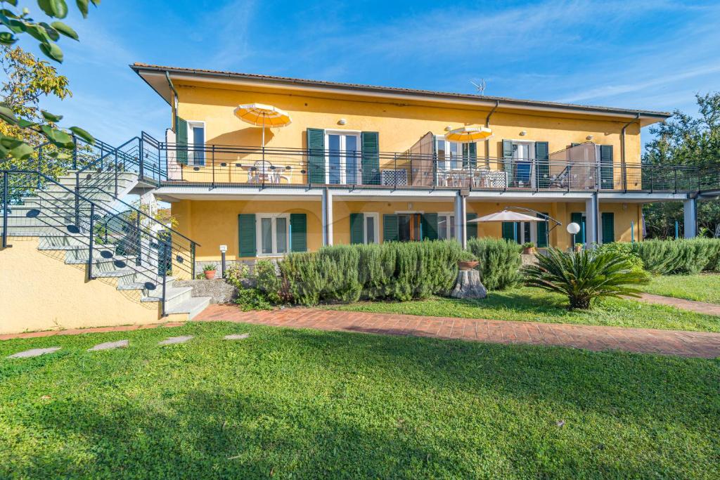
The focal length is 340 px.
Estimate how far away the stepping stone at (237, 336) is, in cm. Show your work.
Opposite edges: (223, 338), (249, 336)
Actual size ≈ 37.7 cm
Size in pixels = √((249 − 223)² + (338 − 336)²) = 26 px
Depth = focal length × actual size / size in pixels = 340 × 37.7 / 26 = 493.0 cm
